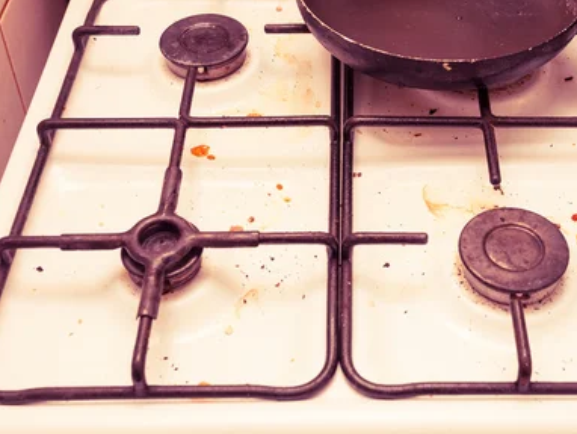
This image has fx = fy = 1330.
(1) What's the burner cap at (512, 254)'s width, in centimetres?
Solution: Close to 7.0cm.
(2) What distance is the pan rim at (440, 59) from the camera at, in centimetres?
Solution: 106.2cm or so.
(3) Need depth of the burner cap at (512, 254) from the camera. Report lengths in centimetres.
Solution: 98.4cm.
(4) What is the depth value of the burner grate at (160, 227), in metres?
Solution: I'd estimate 0.991m.
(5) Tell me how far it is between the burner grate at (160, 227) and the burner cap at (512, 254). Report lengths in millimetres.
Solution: Somewhere around 262mm.
